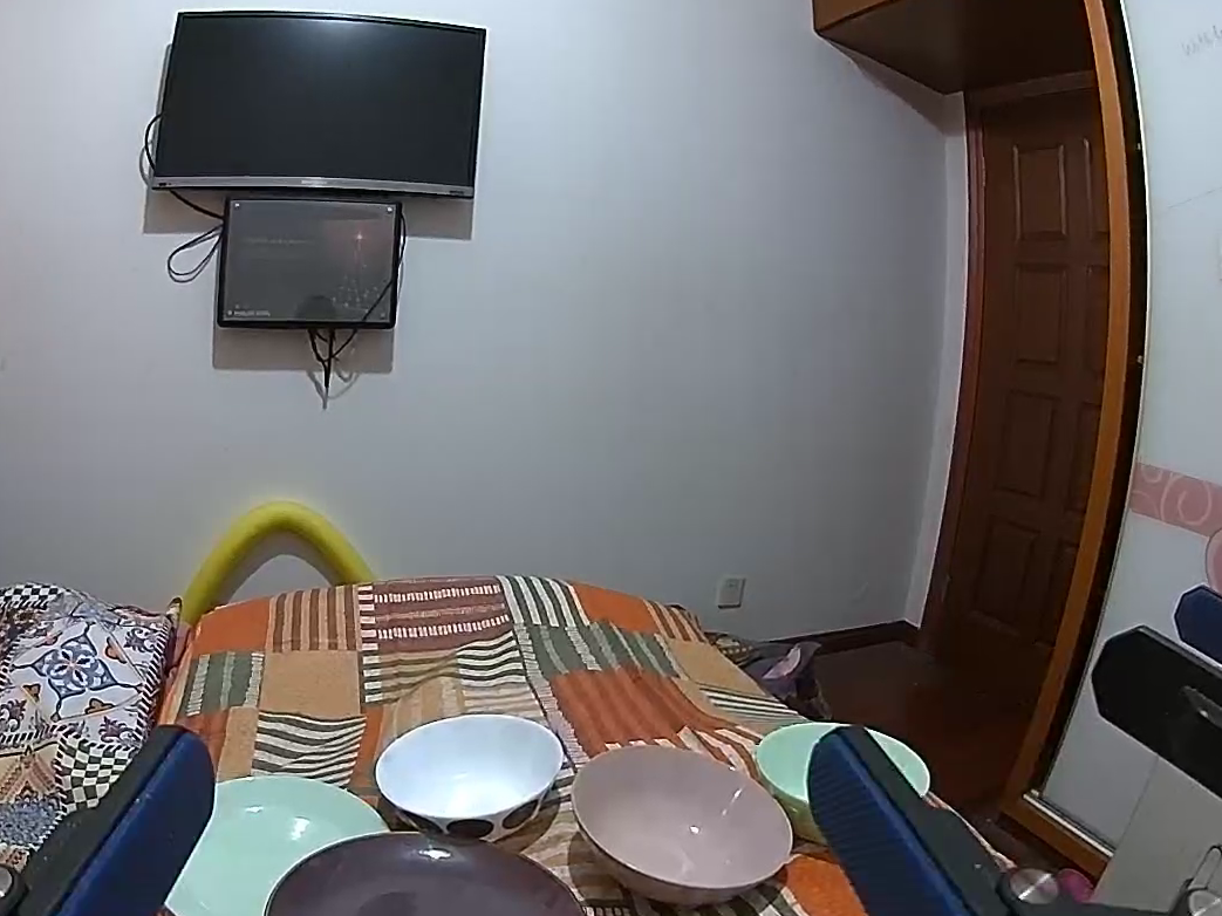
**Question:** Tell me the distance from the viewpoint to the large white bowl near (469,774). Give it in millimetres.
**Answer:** 579 millimetres.

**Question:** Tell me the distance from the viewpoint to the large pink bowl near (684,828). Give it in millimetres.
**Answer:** 499 millimetres.

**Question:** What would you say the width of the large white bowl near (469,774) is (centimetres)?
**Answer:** 13.9 centimetres.

